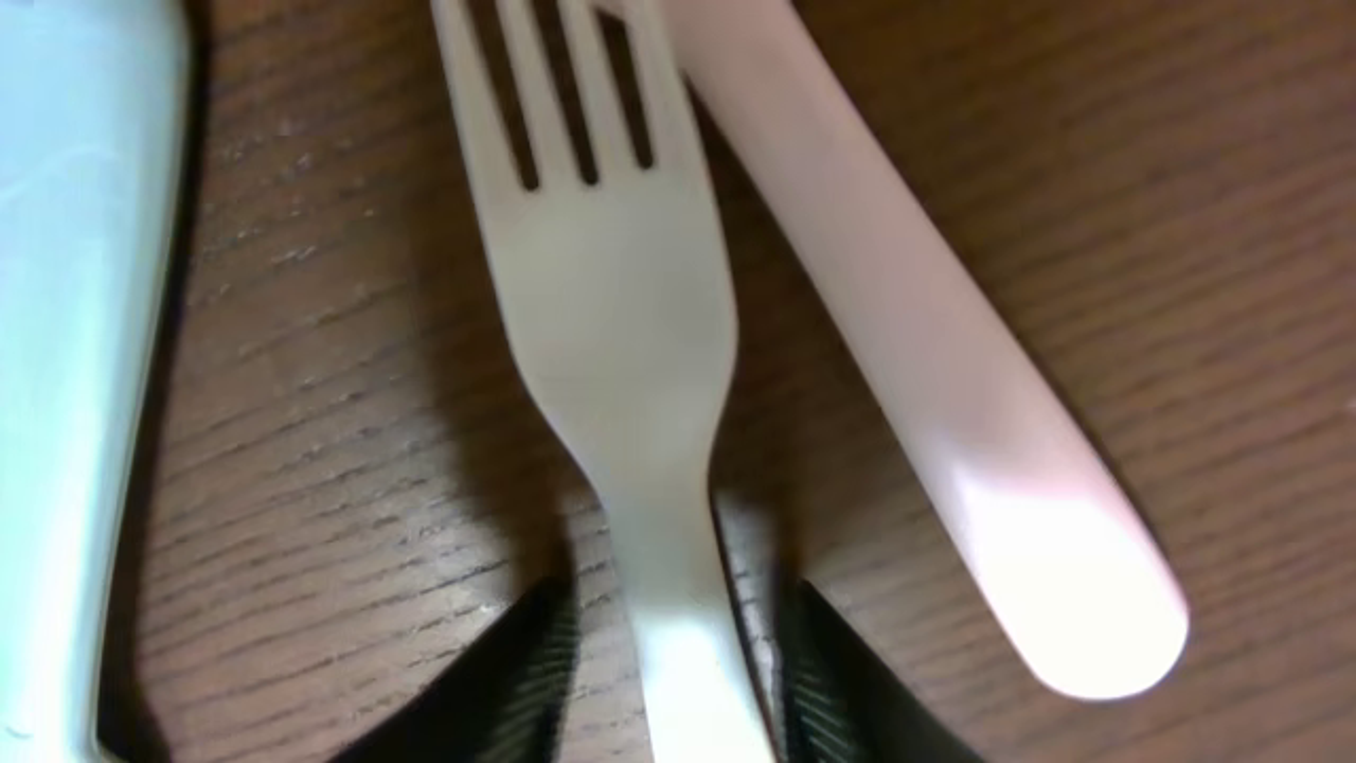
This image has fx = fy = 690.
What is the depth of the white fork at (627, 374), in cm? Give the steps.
Real size ≈ 2.5 cm
Edges: (533, 397), (733, 349)
Size in pixels = sqrt((733 - 533)^2 + (397 - 349)^2) = 206 px
Depth = focal length * real size / size in pixels = 690 * 2.5 / 206 = 8.4 cm
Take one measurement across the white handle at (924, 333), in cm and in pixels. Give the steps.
Real size ≈ 1.7 cm
Edges: (863, 370), (985, 298)
Size in pixels = sqrt((985 - 863)^2 + (370 - 298)^2) = 142 px
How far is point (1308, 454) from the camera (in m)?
0.09
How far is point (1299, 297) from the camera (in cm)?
8.4
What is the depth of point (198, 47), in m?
0.07
